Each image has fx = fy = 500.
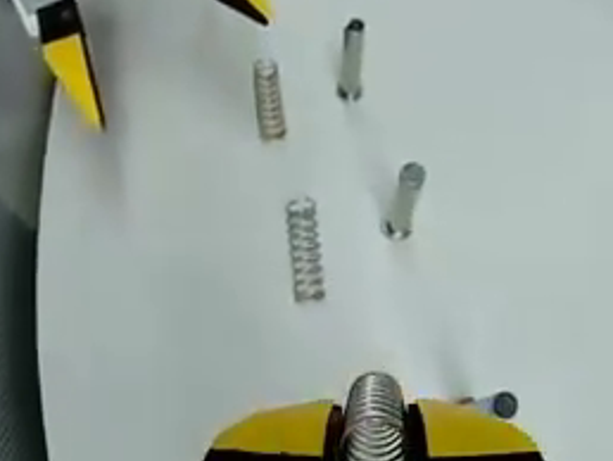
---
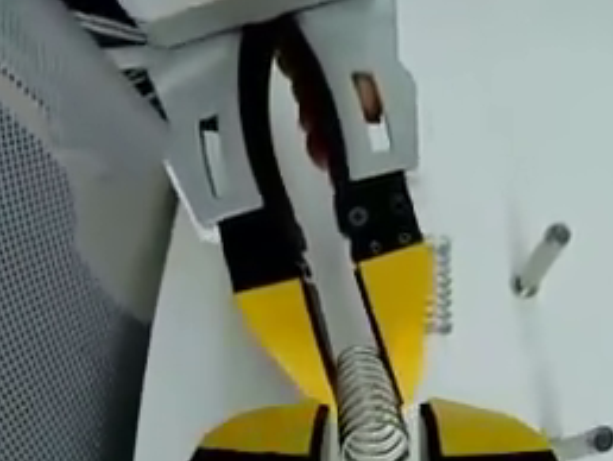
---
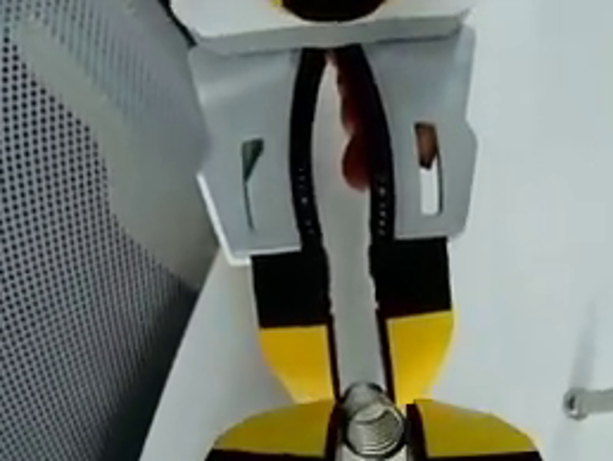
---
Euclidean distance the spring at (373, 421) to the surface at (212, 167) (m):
0.08
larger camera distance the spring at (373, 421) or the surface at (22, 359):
surface at (22, 359)
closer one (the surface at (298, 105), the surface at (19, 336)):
surface at (298, 105)
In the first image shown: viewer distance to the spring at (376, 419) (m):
0.12
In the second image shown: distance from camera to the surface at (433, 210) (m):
0.29
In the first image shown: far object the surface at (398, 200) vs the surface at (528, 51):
surface at (528, 51)
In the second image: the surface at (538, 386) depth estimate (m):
0.23
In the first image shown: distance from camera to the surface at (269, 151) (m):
0.29
